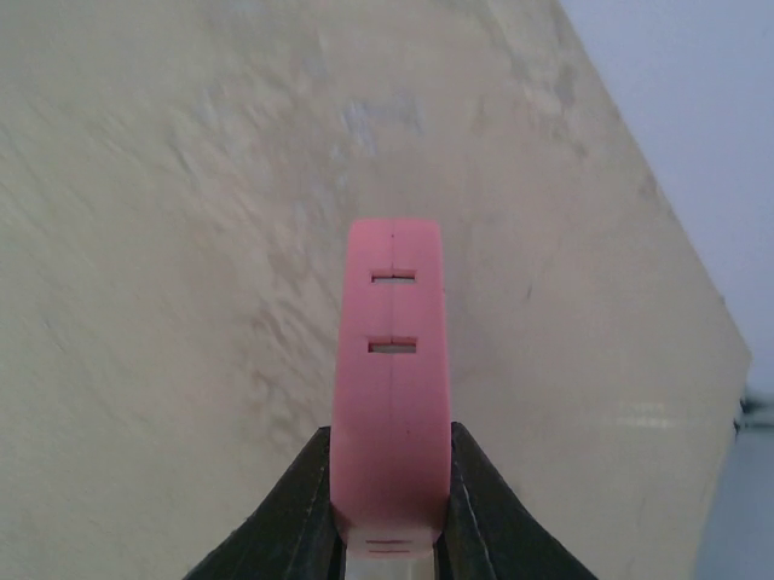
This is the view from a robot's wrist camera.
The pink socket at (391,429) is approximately 1.6cm in width.
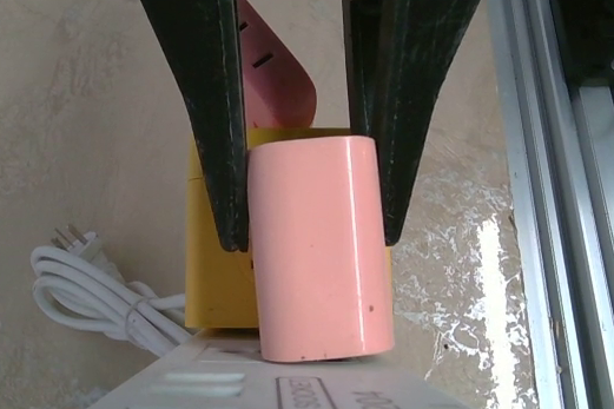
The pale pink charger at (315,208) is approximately 2.6cm in width.
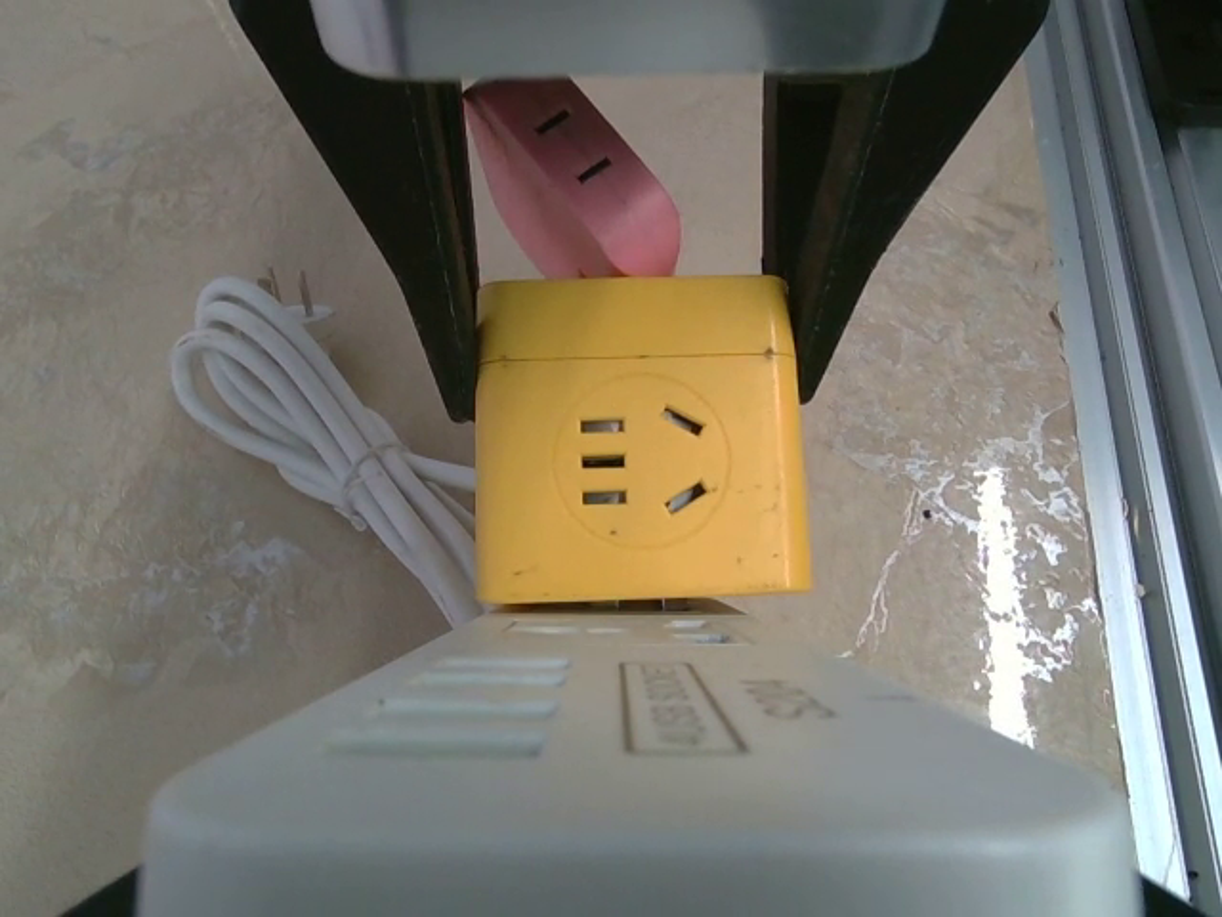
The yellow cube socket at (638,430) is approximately 5.7cm in width.
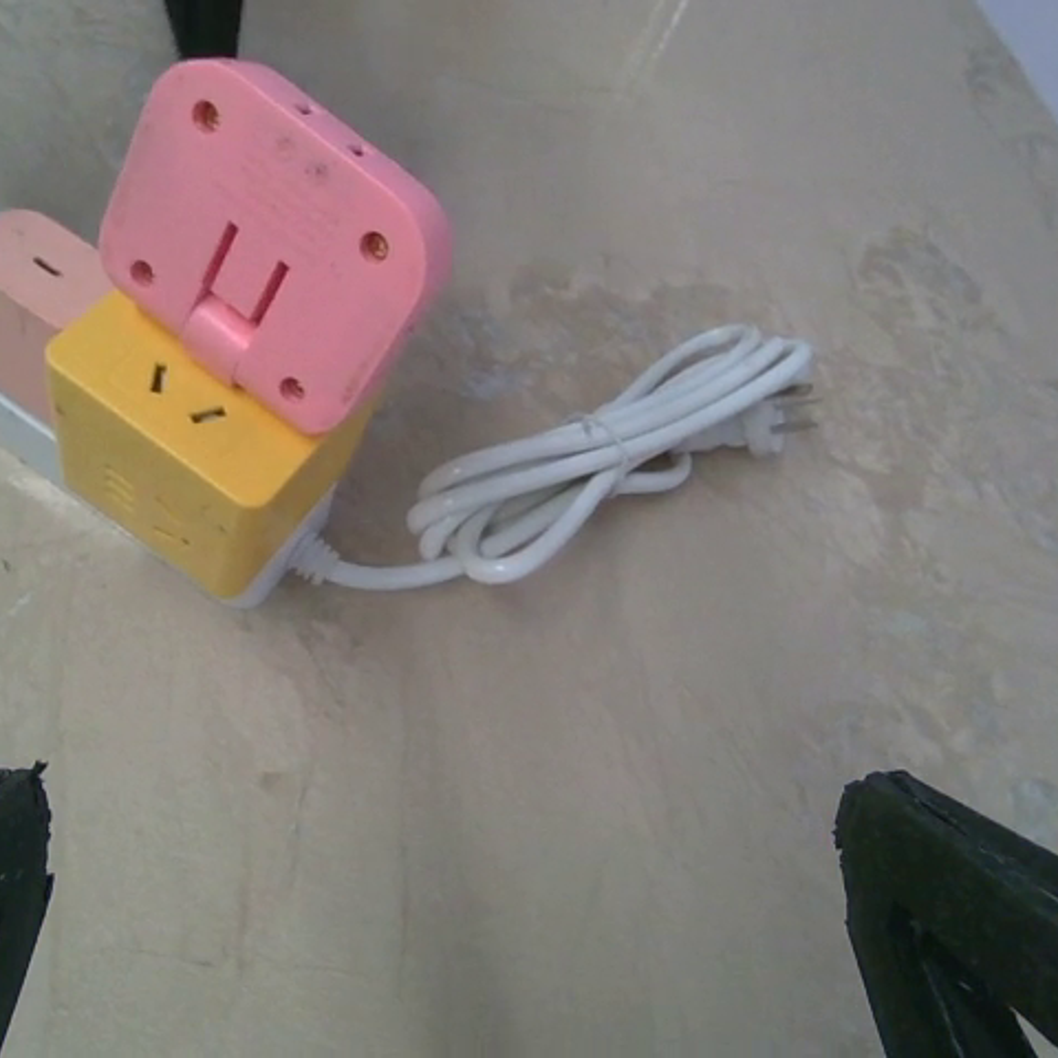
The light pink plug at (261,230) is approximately 6.5cm in width.
